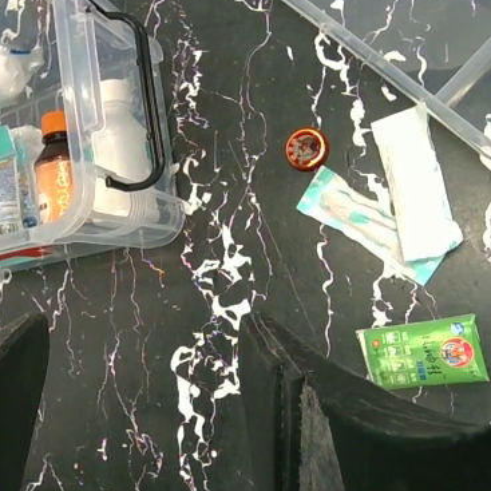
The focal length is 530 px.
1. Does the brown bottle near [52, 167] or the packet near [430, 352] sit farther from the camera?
The brown bottle.
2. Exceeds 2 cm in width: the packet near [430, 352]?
Yes.
